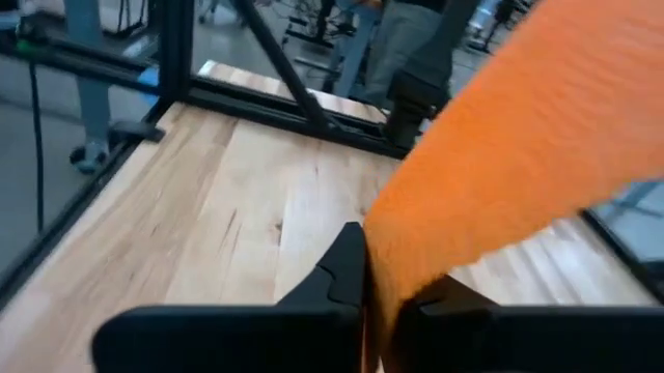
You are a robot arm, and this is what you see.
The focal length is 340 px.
Q: How much farther away does the surface at x=153, y=112 sit than the surface at x=292, y=211 in millimeters?
A: Roughly 66 mm farther from the camera.
Q: The surface at x=446, y=54 is how far from the camera in millimeters?
A: Maybe 473 mm.
Q: How far is it from the surface at x=292, y=211 over to the surface at x=11, y=98 in millimeters?
A: Looks like 1818 mm.
Q: Less than 700 mm between the lens and the surface at x=222, y=152? True or false?
A: True.
Q: How far is the surface at x=7, y=269 from me, looking through this camera in millimeters?
A: That's 254 mm.
Q: At what distance from the camera does the surface at x=11, y=98 appear in millimeters?
A: It's roughly 1493 mm from the lens.
